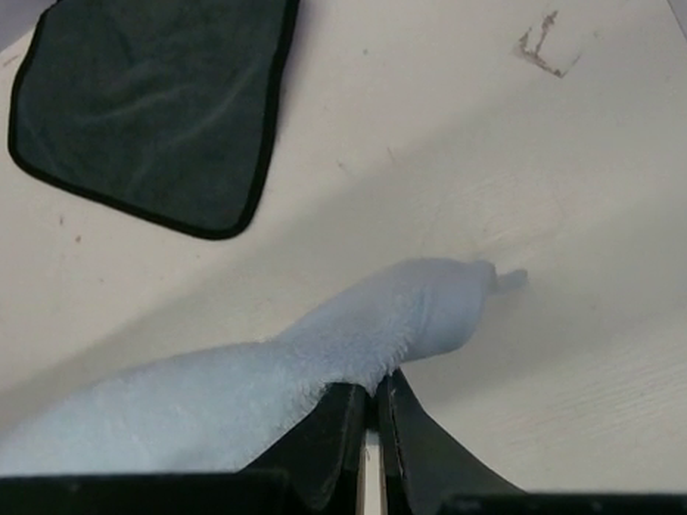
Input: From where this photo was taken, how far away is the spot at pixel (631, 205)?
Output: 16.1 inches
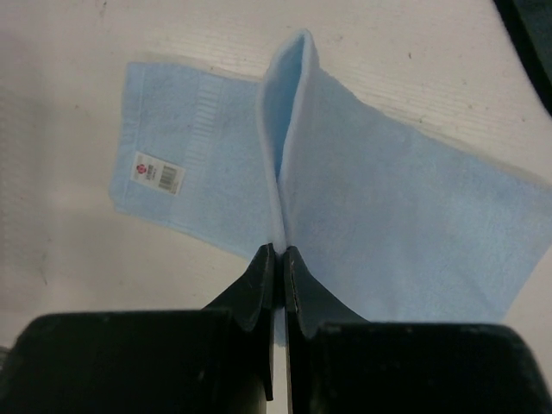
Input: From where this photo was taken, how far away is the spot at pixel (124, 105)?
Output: 12.6 inches
